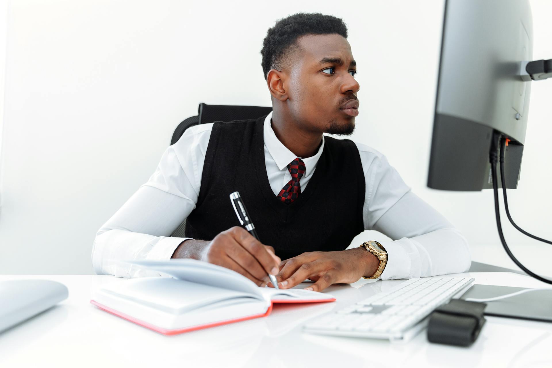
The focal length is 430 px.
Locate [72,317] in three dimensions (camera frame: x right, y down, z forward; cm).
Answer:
(-29, 19, 61)

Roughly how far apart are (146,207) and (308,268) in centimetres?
54

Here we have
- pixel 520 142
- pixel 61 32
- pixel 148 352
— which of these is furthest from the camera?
pixel 61 32

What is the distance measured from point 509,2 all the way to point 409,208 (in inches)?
28.2

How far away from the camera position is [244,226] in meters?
0.86

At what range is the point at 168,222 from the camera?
1234 millimetres

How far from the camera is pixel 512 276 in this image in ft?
3.43

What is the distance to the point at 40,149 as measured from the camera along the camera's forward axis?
1.78 meters

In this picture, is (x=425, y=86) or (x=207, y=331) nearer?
(x=207, y=331)

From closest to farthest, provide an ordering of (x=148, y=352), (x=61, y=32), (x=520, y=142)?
1. (x=148, y=352)
2. (x=520, y=142)
3. (x=61, y=32)

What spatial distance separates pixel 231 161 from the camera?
4.32ft

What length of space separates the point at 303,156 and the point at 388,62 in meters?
0.86

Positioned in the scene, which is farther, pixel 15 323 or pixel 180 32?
pixel 180 32

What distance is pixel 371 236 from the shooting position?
2.03 metres

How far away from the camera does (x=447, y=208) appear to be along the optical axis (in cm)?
207

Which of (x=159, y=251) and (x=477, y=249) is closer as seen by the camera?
(x=159, y=251)

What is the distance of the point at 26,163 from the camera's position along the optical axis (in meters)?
1.77

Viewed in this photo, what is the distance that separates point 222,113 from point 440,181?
952mm

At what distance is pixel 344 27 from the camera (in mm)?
1527

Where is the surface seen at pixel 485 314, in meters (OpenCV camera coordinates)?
(0.31, 0.19, 0.64)

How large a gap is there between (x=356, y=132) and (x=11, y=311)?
1.67 meters

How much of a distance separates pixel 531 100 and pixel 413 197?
109cm

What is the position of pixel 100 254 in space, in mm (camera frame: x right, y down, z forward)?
(-422, 171, 1031)
